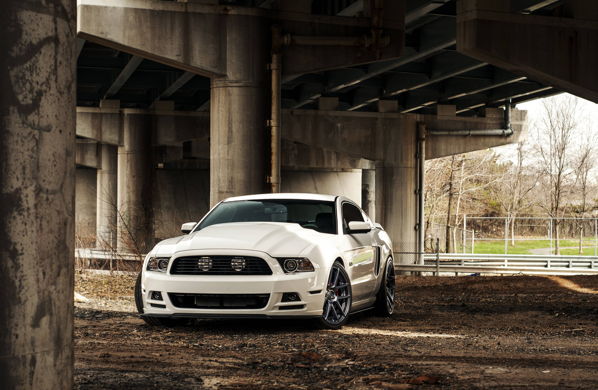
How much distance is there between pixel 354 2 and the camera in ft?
50.7

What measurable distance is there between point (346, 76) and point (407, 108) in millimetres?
6524

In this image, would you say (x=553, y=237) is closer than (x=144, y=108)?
No

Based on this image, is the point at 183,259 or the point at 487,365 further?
the point at 183,259

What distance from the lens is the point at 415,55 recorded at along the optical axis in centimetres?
1923

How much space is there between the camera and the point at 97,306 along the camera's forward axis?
401 inches

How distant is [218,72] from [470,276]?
848 centimetres

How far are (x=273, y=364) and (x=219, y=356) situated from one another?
595mm

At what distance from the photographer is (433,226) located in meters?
54.1

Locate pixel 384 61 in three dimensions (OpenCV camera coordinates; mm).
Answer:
(2487, -3874, 19734)

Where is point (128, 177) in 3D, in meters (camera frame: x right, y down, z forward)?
(-7.44, -0.74, 29.70)

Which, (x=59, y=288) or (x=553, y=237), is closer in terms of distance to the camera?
(x=59, y=288)

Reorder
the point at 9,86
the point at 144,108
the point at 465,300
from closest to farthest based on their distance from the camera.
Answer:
the point at 9,86
the point at 465,300
the point at 144,108

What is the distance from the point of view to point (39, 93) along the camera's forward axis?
381cm

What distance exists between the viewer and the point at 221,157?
14.0 metres

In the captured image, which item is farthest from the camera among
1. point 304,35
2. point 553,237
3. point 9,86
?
point 553,237

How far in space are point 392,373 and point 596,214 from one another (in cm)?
5191

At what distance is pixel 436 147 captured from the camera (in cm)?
2855

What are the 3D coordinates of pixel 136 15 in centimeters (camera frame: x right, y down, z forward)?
(-321, -354, 1343)

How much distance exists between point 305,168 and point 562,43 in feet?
102

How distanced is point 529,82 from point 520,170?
124 ft

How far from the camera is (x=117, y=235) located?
16.4m

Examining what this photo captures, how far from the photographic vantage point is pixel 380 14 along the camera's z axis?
14.3 m
